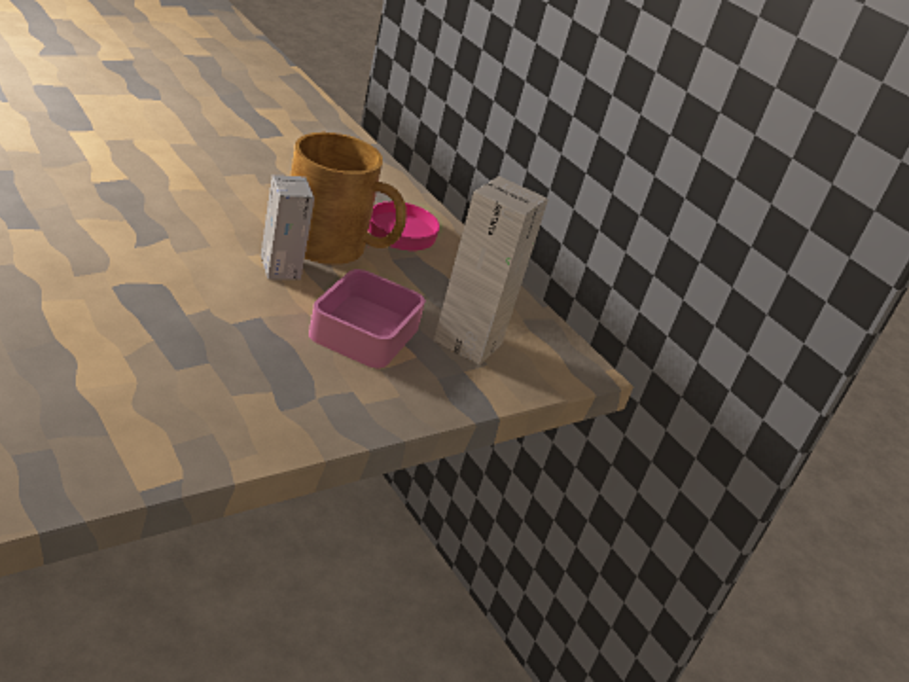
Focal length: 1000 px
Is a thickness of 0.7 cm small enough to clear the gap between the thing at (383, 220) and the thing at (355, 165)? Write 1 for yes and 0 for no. 1
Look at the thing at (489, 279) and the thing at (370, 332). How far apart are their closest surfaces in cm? ~1.8 cm
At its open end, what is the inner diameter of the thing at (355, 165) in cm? ~7.4 cm
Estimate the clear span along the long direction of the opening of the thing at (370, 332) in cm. ~8.0 cm
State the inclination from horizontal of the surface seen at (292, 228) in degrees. ~90 deg
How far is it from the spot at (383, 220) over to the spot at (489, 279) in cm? ~24.1 cm
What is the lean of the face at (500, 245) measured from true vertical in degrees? ~0 deg
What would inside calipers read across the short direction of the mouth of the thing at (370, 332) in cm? ~6.7 cm
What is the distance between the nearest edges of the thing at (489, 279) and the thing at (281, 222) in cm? ~13.7 cm
